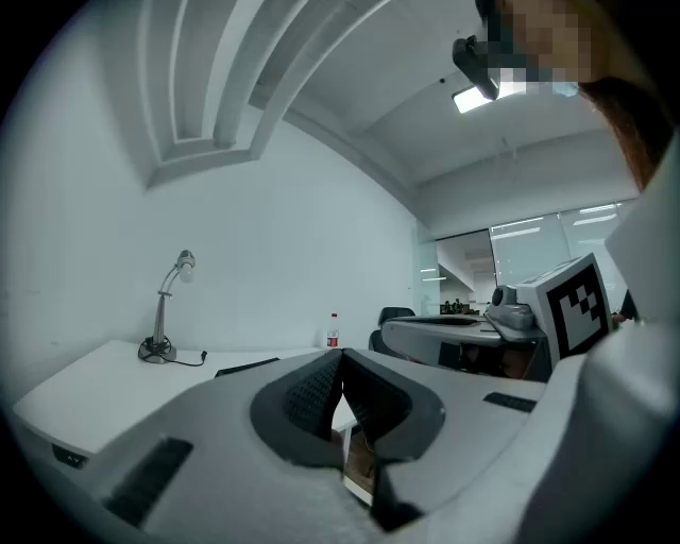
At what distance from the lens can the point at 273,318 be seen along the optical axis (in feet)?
2.670

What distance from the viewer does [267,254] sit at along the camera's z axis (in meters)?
0.831

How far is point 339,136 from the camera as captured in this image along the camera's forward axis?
5.078 feet

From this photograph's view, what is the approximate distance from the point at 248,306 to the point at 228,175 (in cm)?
73.3

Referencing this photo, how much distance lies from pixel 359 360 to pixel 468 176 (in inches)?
134.64

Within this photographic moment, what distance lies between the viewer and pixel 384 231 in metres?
1.571

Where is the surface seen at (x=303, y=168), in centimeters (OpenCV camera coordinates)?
(-27.4, -75.0, 103.2)

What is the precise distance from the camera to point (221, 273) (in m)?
0.674

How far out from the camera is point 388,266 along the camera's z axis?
60.70 inches

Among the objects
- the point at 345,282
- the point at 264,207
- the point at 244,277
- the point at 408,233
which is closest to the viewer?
the point at 244,277

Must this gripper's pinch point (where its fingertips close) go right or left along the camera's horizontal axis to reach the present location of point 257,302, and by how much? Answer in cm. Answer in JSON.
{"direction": "left", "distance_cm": 44.1}

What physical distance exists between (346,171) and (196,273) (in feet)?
4.532

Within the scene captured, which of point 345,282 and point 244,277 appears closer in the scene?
point 244,277

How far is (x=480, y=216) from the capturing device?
1966 millimetres

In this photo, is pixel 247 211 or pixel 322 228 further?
pixel 322 228

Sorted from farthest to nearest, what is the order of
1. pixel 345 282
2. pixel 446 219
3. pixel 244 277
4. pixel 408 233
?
1. pixel 446 219
2. pixel 408 233
3. pixel 345 282
4. pixel 244 277

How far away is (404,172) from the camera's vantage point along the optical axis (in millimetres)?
2447

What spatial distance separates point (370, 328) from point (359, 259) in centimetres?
58.4

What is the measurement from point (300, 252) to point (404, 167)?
2.603 metres

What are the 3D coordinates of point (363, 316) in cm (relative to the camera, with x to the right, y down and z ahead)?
(18.3, 35.9, 125.5)

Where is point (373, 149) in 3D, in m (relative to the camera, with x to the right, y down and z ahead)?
(0.459, -1.738, 1.933)

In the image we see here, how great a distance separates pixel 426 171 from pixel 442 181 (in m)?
0.346

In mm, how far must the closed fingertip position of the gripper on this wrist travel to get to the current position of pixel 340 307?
1025

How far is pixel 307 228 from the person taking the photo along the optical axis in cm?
101.1

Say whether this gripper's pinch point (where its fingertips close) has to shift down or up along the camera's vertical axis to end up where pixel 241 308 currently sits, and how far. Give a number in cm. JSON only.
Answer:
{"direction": "down", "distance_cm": 13.2}

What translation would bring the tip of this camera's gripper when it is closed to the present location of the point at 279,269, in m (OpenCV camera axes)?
(-0.352, -0.066, 0.760)

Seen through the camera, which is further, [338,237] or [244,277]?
[338,237]
